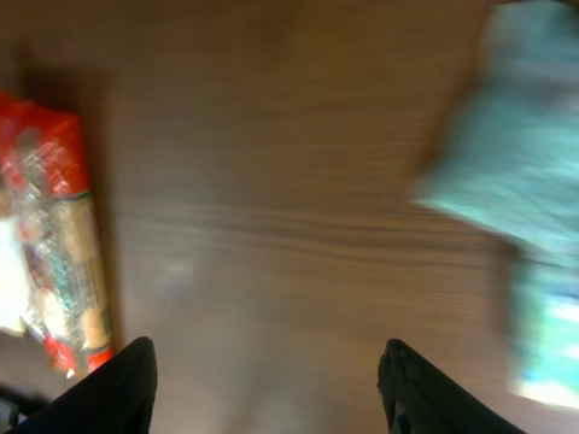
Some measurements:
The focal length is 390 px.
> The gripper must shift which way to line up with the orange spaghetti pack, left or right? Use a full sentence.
Relative to the gripper, the orange spaghetti pack is on the left.
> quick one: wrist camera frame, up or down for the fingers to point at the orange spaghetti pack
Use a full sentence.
In the camera picture, the jaws need to travel toward the orange spaghetti pack by going up.
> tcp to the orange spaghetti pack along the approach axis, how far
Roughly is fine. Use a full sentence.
Along where the gripper points, the separation between its tips and the orange spaghetti pack is 8 inches.
